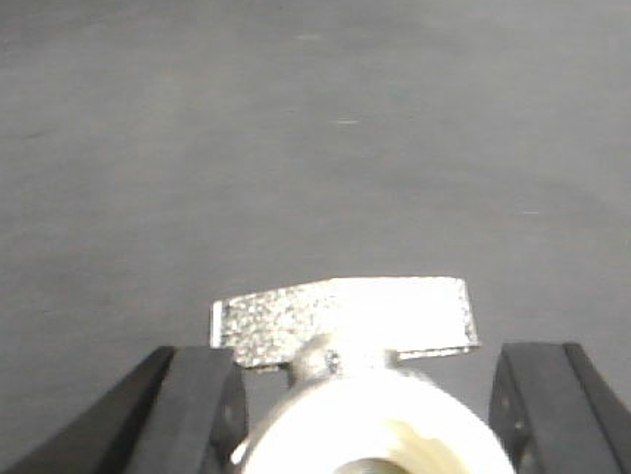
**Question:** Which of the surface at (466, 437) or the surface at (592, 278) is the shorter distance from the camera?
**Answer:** surface at (466, 437)

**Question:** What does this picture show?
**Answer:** A shiny metal fitting with a flat, speckled handle-like piece sits between two dark gripper fingers, above a plain dark grey surface.

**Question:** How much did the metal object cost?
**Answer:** The photo can't tell.

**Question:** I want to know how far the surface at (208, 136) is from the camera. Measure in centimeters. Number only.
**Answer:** 62

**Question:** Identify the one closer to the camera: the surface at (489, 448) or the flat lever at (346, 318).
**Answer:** surface at (489, 448)

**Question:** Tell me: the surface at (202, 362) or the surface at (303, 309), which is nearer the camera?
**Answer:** surface at (202, 362)

